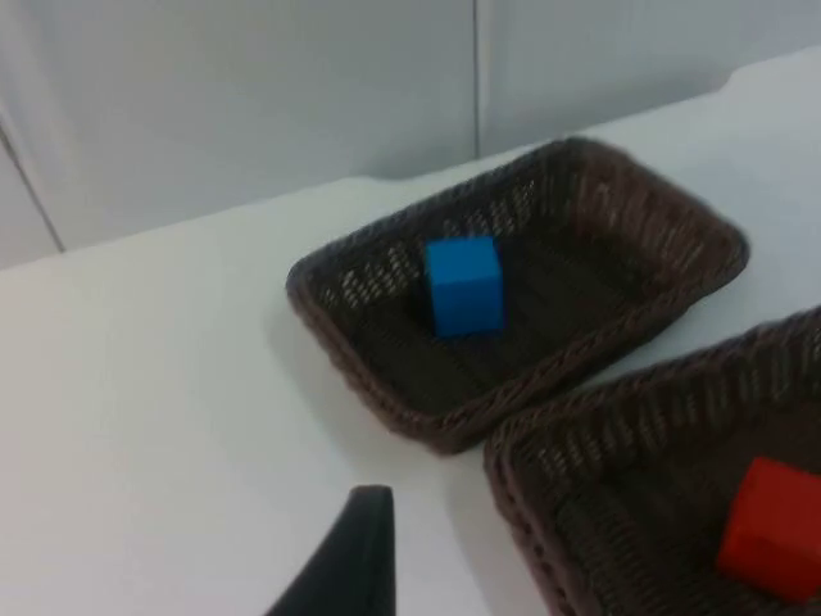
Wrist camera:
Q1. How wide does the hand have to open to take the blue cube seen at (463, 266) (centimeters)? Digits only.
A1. 4.9

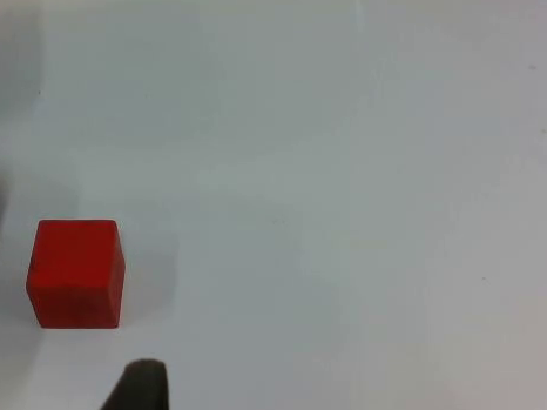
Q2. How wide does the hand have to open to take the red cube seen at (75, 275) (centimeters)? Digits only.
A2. 6.0

